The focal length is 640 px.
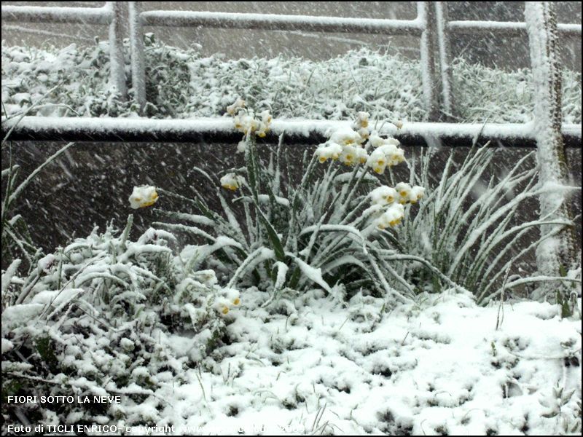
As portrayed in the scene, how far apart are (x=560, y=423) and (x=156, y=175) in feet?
7.64

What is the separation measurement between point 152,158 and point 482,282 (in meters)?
1.77

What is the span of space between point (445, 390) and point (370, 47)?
487 cm

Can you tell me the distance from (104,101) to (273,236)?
5.34ft

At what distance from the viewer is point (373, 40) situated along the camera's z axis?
648 centimetres

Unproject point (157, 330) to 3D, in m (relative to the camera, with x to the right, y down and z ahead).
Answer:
(-0.47, 0.39, 2.24)

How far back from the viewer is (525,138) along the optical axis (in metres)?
3.47

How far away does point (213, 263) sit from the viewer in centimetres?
280

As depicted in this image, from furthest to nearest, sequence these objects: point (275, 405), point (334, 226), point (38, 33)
point (38, 33)
point (334, 226)
point (275, 405)

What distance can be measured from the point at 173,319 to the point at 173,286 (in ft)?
0.58

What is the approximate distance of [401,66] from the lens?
4.51 meters

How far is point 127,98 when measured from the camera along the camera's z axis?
376 centimetres

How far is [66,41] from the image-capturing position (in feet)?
21.3

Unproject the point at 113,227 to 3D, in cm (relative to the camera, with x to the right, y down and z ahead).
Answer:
(-92, 5, 332)

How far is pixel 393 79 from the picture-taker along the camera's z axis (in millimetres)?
4277

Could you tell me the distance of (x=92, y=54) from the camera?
394cm

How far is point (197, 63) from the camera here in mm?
4184

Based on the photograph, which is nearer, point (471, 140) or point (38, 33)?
point (471, 140)

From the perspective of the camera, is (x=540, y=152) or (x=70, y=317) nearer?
(x=70, y=317)

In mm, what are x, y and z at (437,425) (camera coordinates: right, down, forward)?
(412, 584, 1805)

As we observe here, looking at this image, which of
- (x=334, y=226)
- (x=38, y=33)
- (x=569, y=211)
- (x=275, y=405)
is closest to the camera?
(x=275, y=405)

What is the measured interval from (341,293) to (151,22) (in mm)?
2163

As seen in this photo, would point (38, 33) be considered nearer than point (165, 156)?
No
